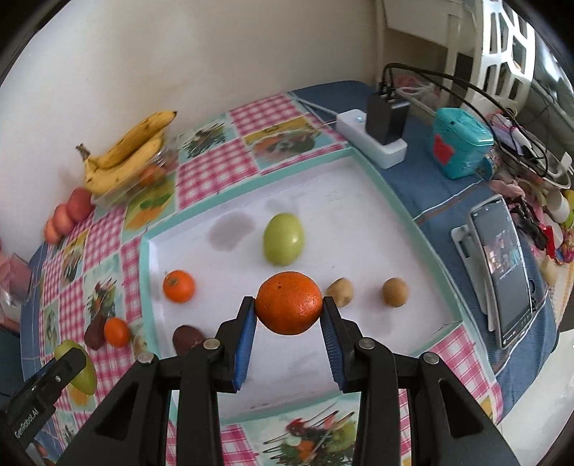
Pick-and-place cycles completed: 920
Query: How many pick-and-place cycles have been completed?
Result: 920 cycles
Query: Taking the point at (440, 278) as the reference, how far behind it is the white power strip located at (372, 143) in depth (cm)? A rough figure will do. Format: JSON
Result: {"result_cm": 9}
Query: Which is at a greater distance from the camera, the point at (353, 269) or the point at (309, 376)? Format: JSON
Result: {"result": "point at (353, 269)"}
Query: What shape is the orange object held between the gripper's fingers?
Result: It is round, like a ball.
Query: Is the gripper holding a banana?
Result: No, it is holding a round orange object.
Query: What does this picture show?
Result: A black gripper holds a round orange object above a white tray with a pale green rim, which has several fruit-like items in it and sits on a patterned tablecloth.
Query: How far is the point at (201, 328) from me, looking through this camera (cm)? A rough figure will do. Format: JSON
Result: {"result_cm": 20}
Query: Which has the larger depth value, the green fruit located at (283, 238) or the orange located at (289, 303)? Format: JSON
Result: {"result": "green fruit"}
